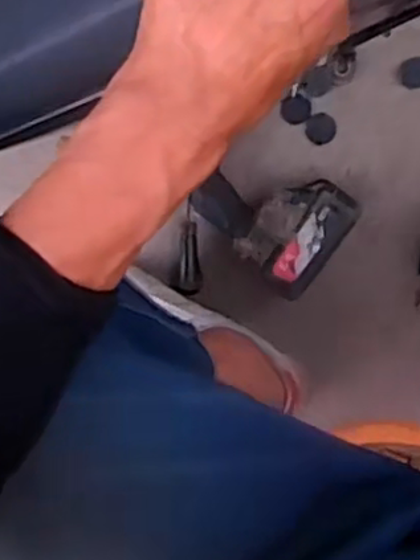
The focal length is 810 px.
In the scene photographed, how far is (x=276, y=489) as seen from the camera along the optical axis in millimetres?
480

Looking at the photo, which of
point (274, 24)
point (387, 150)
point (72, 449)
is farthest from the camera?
point (387, 150)

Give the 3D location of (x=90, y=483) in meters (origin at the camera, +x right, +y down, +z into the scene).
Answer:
(-0.066, 0.114, 0.458)

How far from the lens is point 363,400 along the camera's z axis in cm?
80.9

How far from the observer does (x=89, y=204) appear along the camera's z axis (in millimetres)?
374

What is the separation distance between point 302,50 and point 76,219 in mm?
131

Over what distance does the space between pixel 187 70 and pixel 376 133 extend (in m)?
0.45

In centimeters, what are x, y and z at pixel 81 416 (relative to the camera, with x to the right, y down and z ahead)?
(-7.0, 7.5, 45.0)

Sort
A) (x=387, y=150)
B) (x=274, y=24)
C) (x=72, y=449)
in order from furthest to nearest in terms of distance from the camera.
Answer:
(x=387, y=150) → (x=72, y=449) → (x=274, y=24)

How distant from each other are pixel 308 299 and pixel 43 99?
1.309 ft

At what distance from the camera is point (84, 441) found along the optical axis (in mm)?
452

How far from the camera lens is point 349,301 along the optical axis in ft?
2.67

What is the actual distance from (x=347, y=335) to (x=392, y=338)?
4.5 cm

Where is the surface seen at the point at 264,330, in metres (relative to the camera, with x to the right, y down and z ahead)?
(0.055, 0.051, 0.822)

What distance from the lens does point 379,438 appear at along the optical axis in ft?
2.51

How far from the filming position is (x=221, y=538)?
1.573 feet

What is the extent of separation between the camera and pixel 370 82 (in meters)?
0.78

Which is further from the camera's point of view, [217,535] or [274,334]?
[274,334]

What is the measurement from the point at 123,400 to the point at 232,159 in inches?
16.72

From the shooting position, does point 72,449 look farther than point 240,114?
Yes

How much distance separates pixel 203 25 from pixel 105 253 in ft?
0.37

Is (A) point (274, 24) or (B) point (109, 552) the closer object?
(A) point (274, 24)

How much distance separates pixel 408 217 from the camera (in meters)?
0.79
